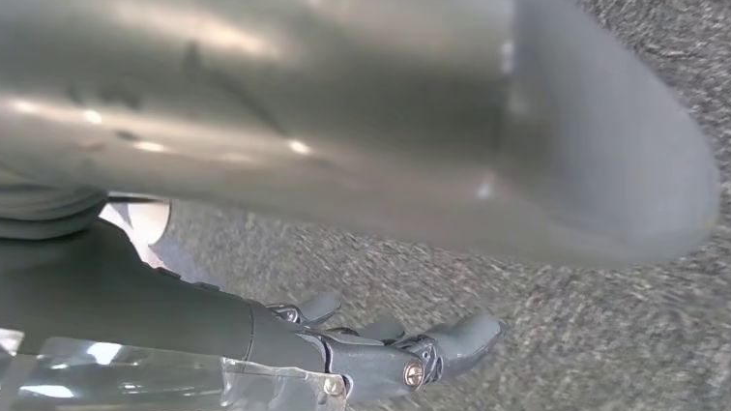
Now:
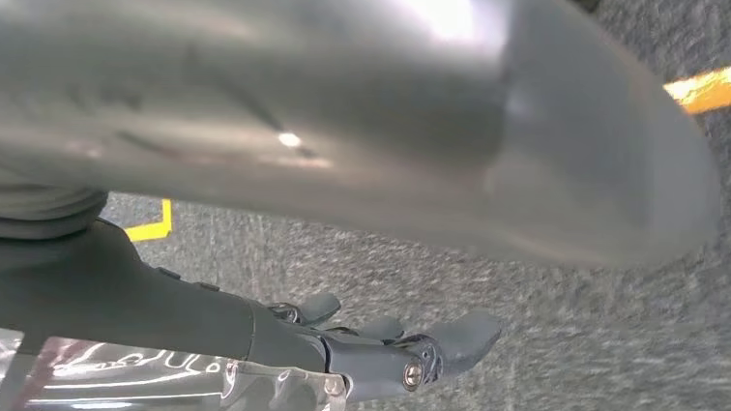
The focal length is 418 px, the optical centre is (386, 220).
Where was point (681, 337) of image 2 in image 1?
[720, 234]
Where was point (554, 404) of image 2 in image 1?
[597, 324]
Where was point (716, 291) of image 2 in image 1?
out of view
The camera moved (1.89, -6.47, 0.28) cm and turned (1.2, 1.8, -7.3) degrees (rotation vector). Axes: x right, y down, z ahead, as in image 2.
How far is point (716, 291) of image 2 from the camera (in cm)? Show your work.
Same point in image 1: out of view, so can't triangulate
Depth by eye ≈ 47.0 cm
